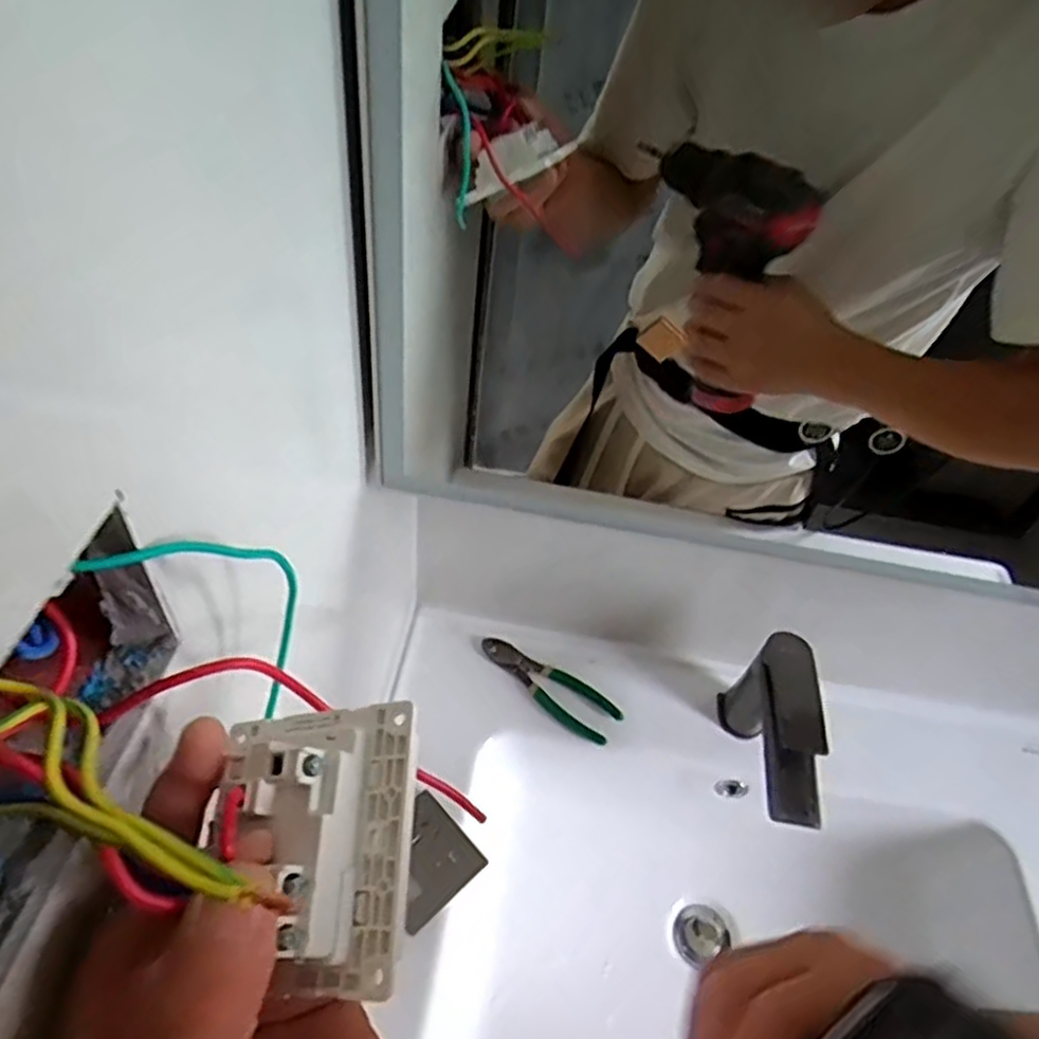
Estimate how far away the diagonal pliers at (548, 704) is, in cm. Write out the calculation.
Edge pixels: (480, 648), (604, 736)
Actual size across the line of sight ≈ 15.4 cm
Apparent size = √((604 − 480)² + (736 − 648)²) = 152 px
Focal length ≈ 770 px
Distance from the camera = focal length × actual size ÷ apparent size = 770 × 15.4 ÷ 152 = 78.0 cm
